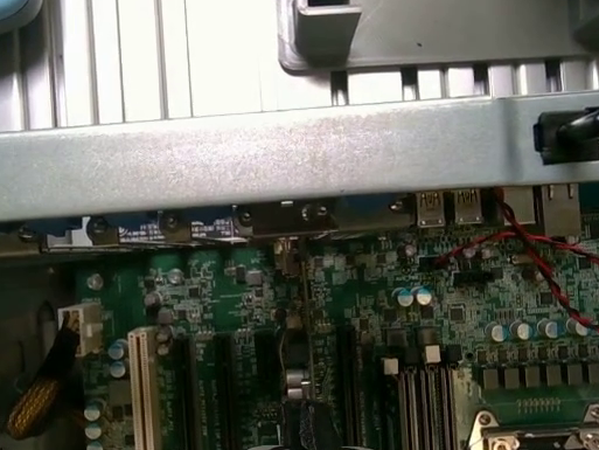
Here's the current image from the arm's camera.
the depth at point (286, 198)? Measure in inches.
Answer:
3.4
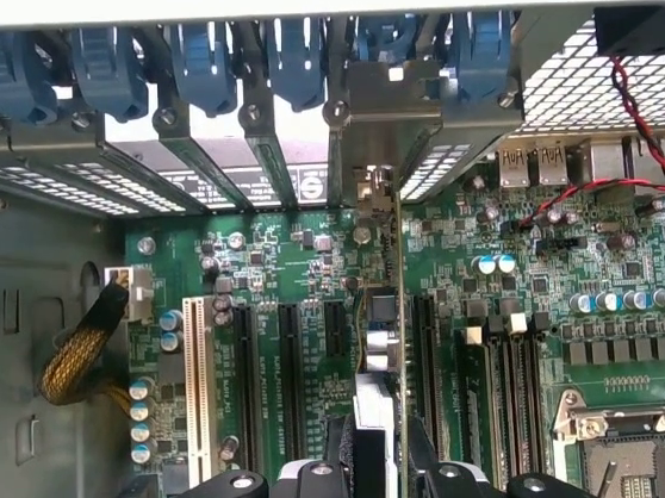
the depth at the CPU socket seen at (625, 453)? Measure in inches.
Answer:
8.4
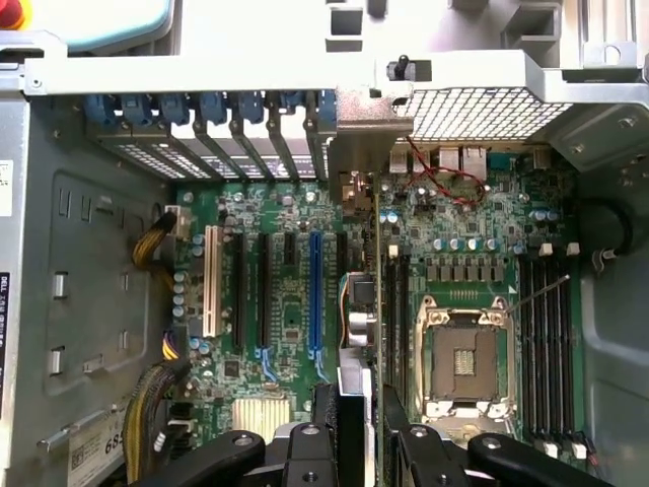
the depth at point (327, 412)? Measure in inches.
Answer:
4.4
